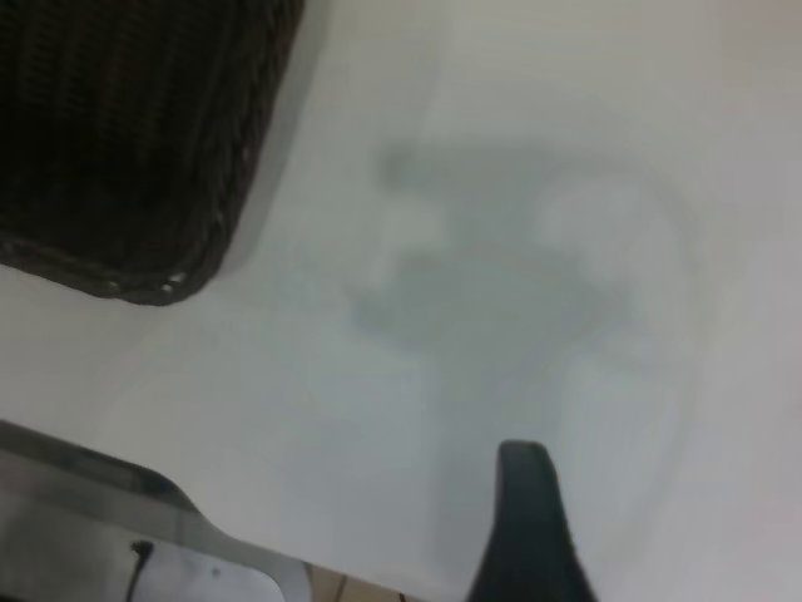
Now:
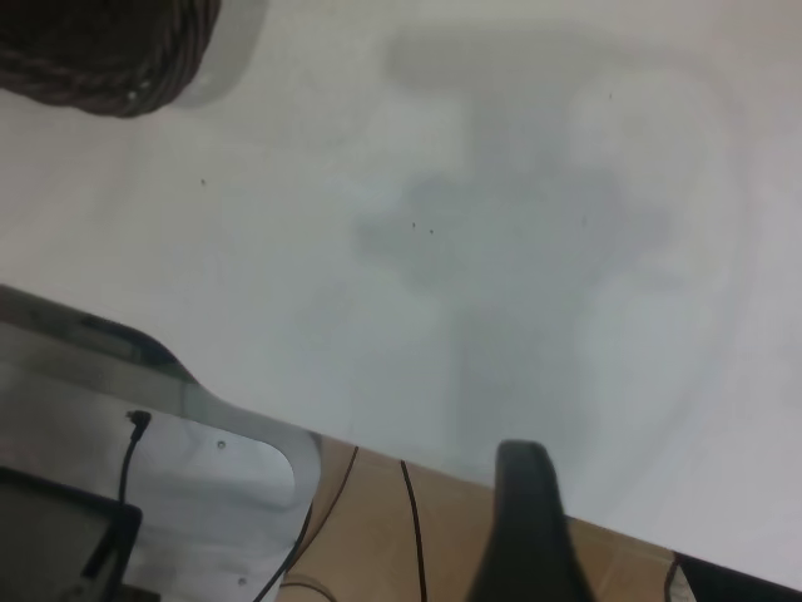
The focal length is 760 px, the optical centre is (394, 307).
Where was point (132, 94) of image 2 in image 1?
[167, 287]
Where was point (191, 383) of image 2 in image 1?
[190, 512]
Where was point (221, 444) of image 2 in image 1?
[216, 572]
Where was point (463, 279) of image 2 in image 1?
[440, 421]
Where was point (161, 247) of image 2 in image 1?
[176, 399]
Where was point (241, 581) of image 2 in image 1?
out of view
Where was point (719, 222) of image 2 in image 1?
[658, 371]
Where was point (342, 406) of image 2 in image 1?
[334, 539]
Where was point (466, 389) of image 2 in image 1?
[446, 521]
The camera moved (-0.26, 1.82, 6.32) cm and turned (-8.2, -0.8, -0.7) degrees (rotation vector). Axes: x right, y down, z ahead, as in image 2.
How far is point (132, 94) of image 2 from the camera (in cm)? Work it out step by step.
In image 1: (167, 287)
Lens distortion: small
Corrected for the turn = (167, 287) rotated by (8.2, 0.8, 0.7) degrees = (176, 175)
Parallax in y = 175 − 94 = 81 px
Pixels from centre = 175 − 307 = -132 px
Depth = (focal length × move down − pixels from centre × move ahead) ÷ parallax = (760 × 1.82 − (-132) × 6.32) ÷ 81 = (1383.2 − (-834.24)) ÷ 81 = 2217.44 ÷ 81 = 27.4 cm
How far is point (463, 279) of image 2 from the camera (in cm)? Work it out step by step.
In image 1: (440, 421)
Lens distortion: small
Corrected for the turn = (440, 421) rotated by (8.2, 0.8, 0.7) degrees = (449, 312)
Parallax in y = 312 − 279 = 33 px
Pixels from centre = 312 − 307 = 5 px
Depth = (focal length × move down − pixels from centre × move ahead) ÷ parallax = (760 × 1.82 − 5 × 6.32) ÷ 33 = (1383.2 − 31.6) ÷ 33 = 1351.6 ÷ 33 = 41.0 cm
